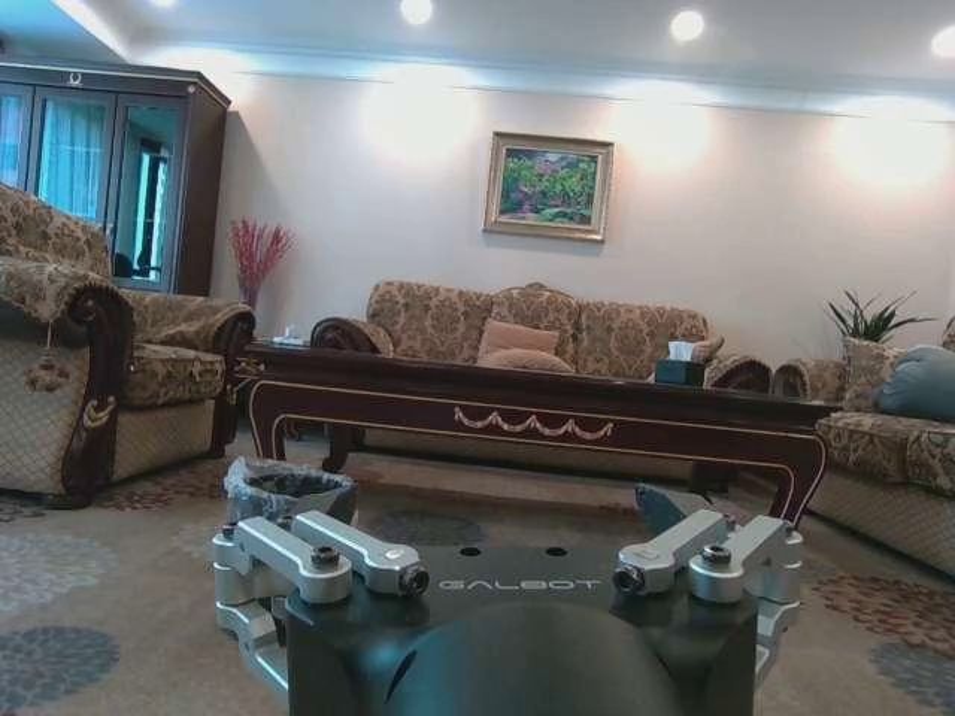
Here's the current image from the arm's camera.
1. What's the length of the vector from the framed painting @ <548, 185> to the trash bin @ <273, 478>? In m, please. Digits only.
3.10
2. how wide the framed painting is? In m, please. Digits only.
0.78
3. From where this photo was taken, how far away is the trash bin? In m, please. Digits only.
1.20
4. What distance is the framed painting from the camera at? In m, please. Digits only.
3.81
